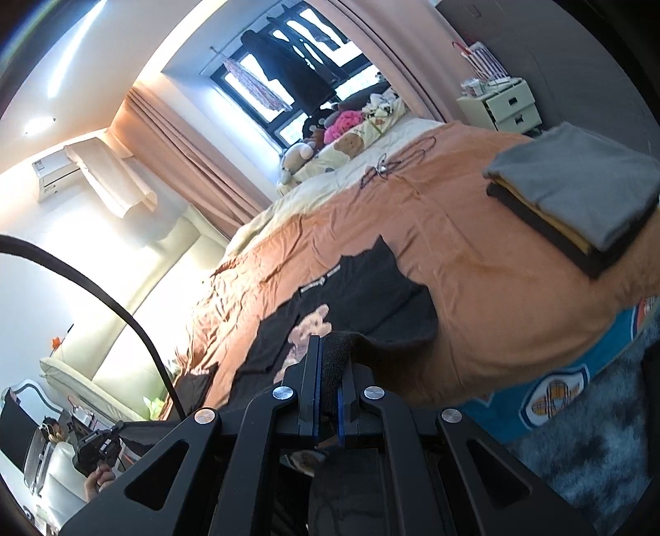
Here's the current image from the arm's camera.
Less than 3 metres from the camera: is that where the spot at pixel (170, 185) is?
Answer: yep
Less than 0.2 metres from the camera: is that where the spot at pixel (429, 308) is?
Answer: nope
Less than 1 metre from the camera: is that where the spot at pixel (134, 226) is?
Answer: nope
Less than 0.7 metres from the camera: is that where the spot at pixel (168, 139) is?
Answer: nope
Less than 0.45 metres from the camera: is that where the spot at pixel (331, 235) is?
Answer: nope
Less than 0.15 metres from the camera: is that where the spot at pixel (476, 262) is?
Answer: nope
